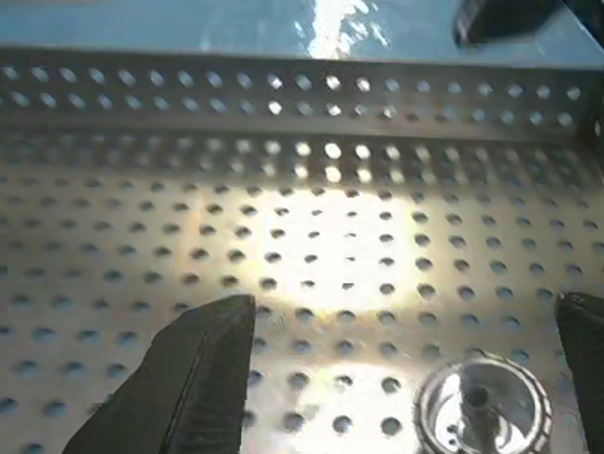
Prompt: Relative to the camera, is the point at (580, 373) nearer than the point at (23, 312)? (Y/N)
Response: Y.

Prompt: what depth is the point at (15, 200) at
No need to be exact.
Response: 25 cm.

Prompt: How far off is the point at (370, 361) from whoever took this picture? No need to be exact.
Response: 18 cm.

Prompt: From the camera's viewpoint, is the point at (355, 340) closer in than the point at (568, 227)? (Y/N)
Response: Y.

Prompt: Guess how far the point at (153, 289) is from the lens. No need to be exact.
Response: 21 cm.

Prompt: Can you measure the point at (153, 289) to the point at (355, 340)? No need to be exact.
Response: 7 cm.

